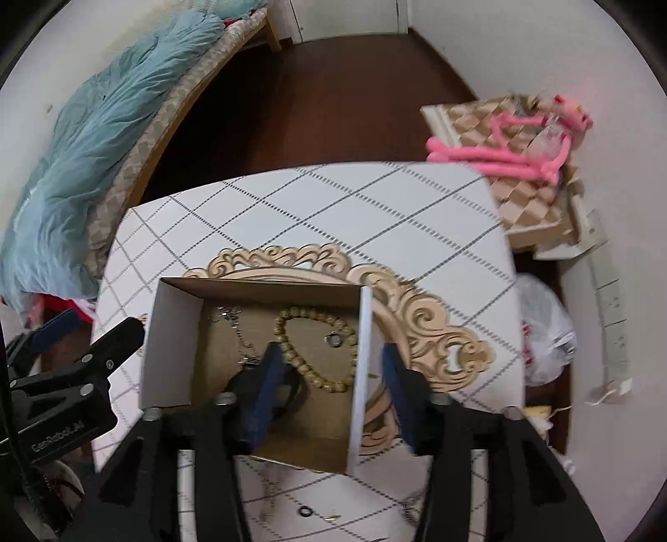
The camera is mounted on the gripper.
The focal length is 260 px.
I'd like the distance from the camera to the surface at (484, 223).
Approx. 0.228 meters
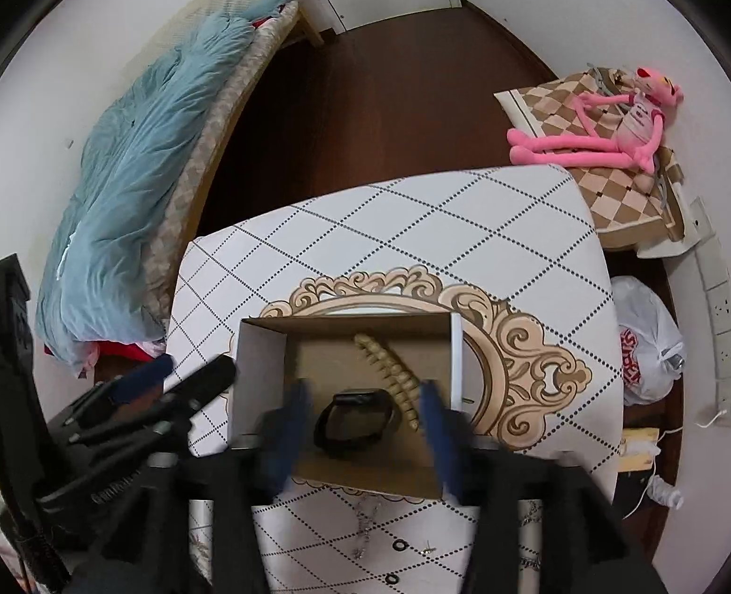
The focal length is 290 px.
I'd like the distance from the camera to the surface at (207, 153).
Approx. 0.594 meters
